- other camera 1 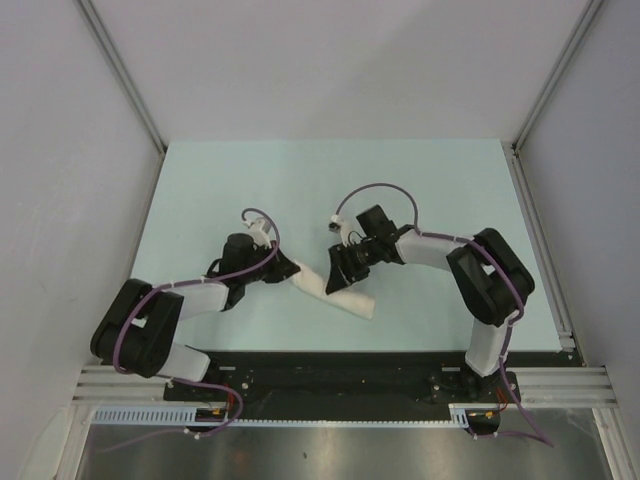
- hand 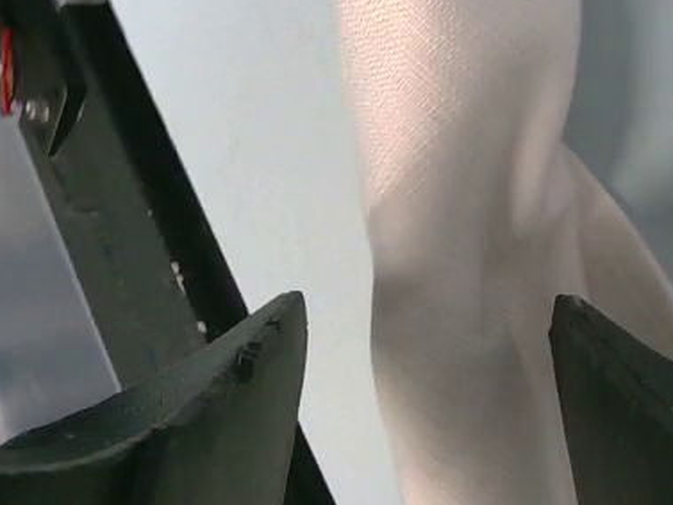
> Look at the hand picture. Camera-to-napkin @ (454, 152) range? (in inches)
4.9
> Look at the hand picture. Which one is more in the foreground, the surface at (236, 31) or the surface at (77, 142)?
surface at (236, 31)
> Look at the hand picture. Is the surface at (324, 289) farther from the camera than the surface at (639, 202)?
Yep
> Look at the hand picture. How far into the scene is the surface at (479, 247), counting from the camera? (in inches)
5.2
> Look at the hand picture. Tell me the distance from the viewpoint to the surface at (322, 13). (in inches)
8.0
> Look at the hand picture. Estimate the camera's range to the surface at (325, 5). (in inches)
8.0
